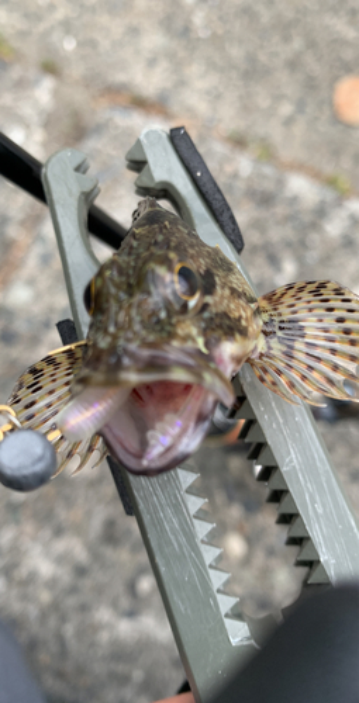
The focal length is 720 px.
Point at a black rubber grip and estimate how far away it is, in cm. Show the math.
Pixel: (207, 186)
Edges: (175, 127), (242, 249)
Span in the image = √((242 - 175)² + (249 - 127)²) = 139 px
Physical span ≈ 3.8 cm
Distance = focal length × physical span / span in the image = 720 × 3.8 / 139 = 19.7 cm
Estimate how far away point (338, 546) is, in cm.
17.0
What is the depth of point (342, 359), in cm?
18.3
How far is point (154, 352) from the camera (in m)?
0.131
